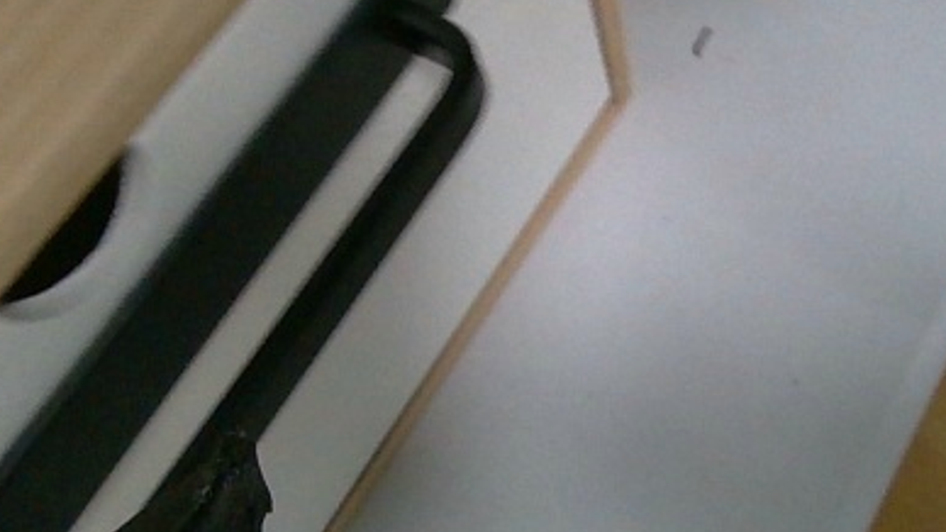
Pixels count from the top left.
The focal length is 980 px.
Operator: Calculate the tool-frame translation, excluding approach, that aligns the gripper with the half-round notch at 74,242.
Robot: 10.2 cm to the left, 2.4 cm down
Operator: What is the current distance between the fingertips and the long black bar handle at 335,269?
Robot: Approx. 12.7 cm
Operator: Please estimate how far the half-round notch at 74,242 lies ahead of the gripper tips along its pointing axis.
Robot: Approx. 8.9 cm
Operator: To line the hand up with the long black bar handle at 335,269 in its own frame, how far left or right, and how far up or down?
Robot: 5.5 cm to the left, 4.1 cm down
